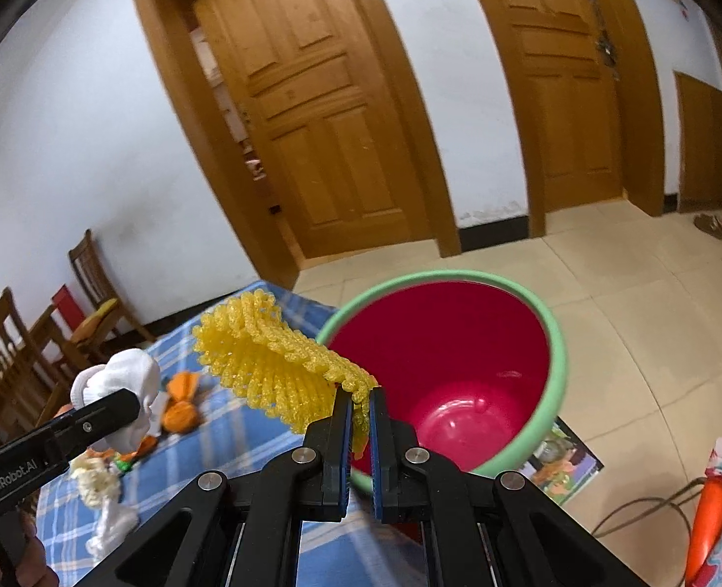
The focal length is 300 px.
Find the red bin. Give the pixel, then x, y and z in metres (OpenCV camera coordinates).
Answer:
(449,374), at (0.132, 0.119, 0.429)

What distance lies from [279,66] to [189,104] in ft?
1.559

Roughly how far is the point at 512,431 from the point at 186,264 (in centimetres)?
166.6

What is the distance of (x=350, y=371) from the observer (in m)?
0.118

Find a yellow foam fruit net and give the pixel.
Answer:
(272, 359)

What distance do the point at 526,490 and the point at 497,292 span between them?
265mm

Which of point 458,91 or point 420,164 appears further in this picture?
point 420,164

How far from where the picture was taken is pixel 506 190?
1176mm

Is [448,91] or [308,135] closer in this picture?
[448,91]

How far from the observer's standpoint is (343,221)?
1635mm

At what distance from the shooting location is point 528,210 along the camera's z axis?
121.1 centimetres

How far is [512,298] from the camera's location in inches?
10.91

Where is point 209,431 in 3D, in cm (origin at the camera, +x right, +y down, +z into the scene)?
(-14.3, 12.7, 24.0)

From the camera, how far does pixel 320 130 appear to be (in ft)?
4.404

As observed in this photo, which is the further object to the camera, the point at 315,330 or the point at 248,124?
the point at 248,124

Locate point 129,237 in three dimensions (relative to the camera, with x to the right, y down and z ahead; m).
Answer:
(-1.331, -0.350, 1.369)

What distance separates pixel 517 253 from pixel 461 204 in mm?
334

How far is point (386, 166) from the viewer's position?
54.45 inches

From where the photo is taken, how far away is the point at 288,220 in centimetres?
171.0
